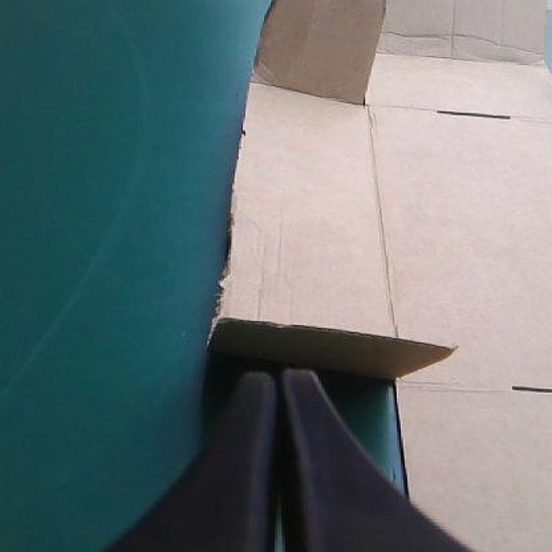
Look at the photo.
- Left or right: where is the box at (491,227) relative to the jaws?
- That's right.
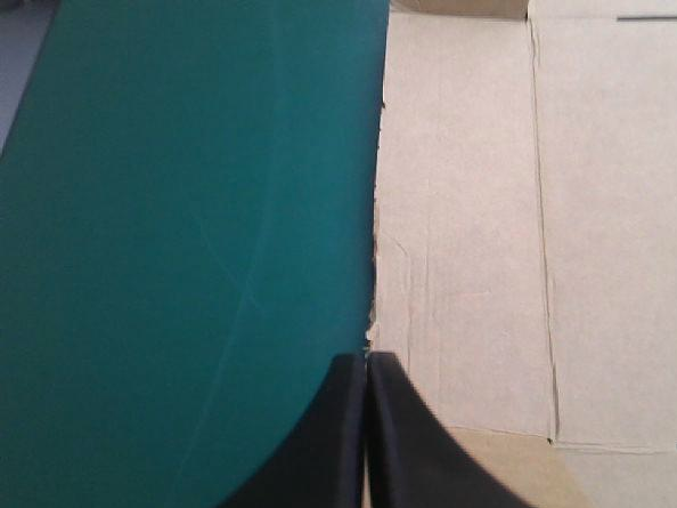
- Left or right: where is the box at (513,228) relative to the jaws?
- That's right.
